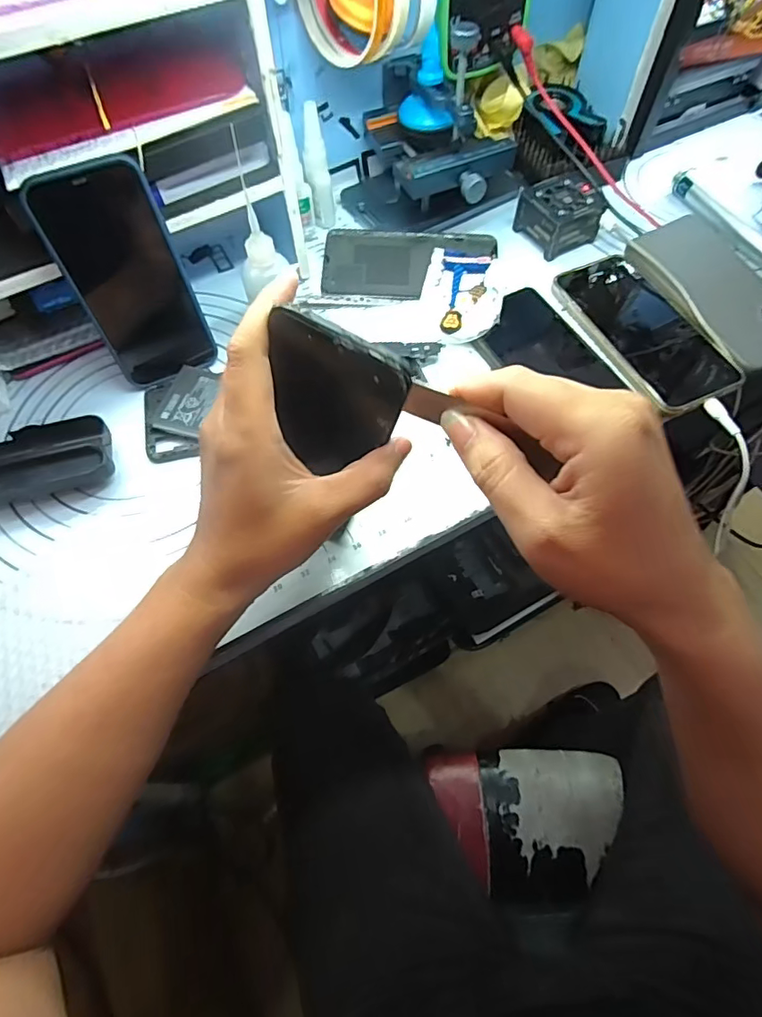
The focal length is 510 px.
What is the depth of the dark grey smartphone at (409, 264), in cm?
46.3
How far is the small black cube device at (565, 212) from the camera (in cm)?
46.6
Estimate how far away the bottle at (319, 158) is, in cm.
45.1
